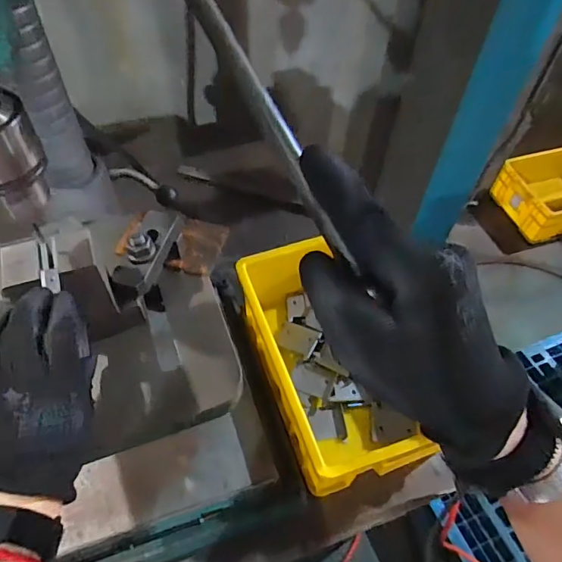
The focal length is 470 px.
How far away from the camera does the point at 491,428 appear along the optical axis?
205 mm

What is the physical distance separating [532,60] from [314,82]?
2.130 ft

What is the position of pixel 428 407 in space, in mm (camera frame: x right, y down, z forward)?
(64, 55, 205)

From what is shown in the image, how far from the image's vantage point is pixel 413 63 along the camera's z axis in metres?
1.155

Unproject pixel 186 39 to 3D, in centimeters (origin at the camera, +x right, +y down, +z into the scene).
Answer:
(-23.0, -59.0, 115.2)

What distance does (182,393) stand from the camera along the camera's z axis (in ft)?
1.375

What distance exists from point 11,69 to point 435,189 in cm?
94.3

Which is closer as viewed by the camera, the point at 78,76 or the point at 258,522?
the point at 258,522

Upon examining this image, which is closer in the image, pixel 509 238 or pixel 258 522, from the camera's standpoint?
pixel 258 522

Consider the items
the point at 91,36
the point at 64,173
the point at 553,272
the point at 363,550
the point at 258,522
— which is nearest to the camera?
the point at 64,173

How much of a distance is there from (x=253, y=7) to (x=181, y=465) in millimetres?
1074

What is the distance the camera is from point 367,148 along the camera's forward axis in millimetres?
1447

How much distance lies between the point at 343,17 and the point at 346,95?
8.42 inches

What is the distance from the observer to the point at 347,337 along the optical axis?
0.657 ft

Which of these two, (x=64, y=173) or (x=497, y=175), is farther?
(x=497, y=175)

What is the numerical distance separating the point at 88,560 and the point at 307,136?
1331mm

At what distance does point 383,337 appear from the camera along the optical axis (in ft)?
0.642

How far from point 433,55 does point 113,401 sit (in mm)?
1058

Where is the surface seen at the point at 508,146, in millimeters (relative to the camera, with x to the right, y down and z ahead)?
(864, -510, 1793)

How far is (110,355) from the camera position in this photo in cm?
43.4

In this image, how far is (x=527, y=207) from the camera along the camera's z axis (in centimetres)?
187.8

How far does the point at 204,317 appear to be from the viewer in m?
0.462

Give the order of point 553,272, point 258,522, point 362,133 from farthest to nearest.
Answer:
point 553,272 → point 362,133 → point 258,522
